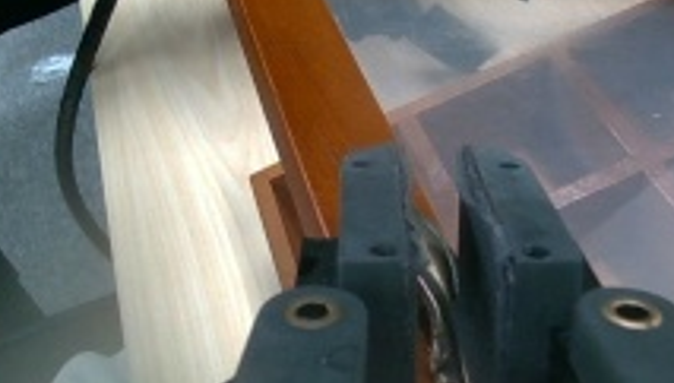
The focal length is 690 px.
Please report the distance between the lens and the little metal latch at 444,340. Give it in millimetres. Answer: 107 millimeters
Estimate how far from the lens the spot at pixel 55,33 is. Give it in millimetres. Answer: 1696 millimeters
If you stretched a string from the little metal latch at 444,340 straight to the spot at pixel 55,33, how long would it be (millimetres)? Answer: 1786 millimeters
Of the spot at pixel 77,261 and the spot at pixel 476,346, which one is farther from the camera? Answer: the spot at pixel 77,261
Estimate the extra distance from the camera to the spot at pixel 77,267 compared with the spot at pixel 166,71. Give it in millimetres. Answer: 834 millimeters
